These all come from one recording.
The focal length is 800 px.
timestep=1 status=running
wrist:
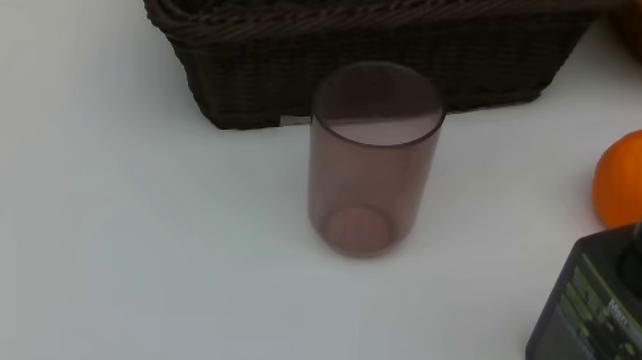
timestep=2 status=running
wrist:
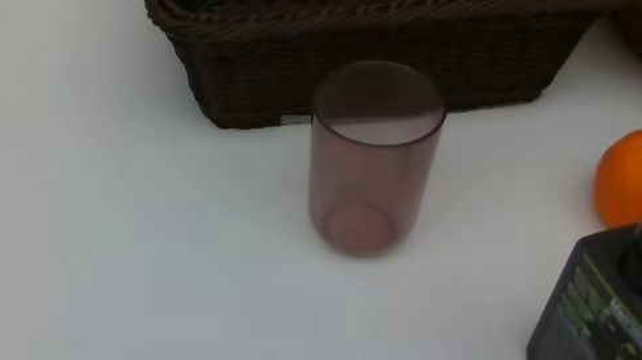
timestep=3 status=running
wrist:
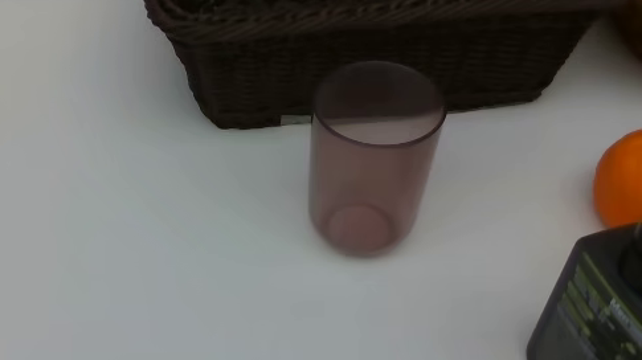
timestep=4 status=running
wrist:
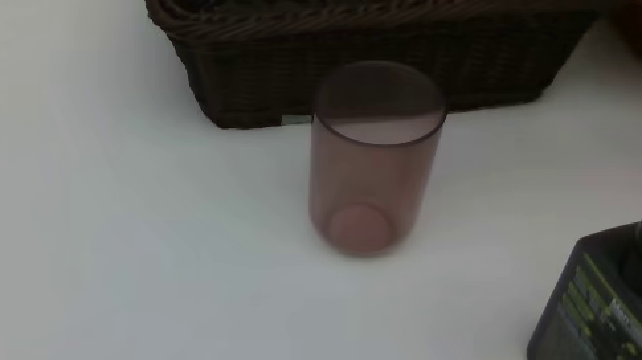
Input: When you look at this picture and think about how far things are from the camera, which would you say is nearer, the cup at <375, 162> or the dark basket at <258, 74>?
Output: The cup.
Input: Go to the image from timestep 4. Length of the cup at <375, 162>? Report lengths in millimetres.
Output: Around 113 mm.
